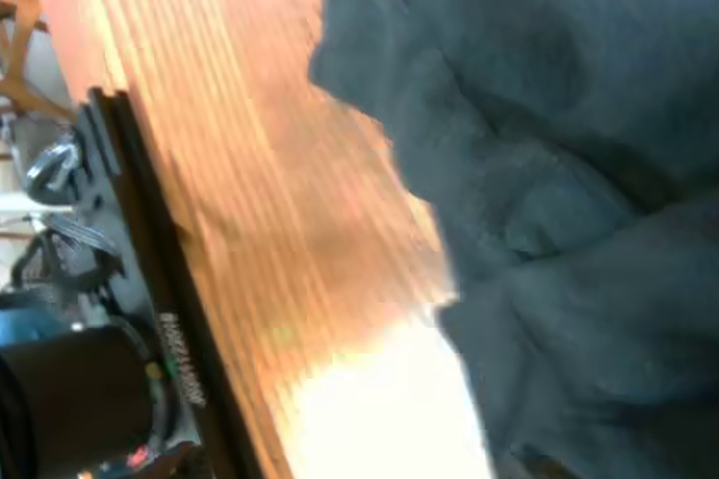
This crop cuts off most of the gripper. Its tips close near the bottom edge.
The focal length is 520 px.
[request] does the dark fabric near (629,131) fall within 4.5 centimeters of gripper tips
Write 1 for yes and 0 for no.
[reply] 0
